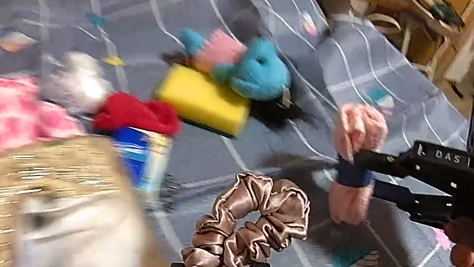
Prompt: Rebuilding this photo as paper cutout layers, should the yellow sponge be placed in front of the beige satin scrunchie?
Response: No.

Prompt: Turning the photo upside down by flipping it top to bottom, on which side would the gold tissue box seen at 44,233 appear, left or right?
Response: Left.

Prompt: With +z pointing forward from the camera, does the beige satin scrunchie have the lesser z coordinate compared with the yellow sponge?
Response: Yes.

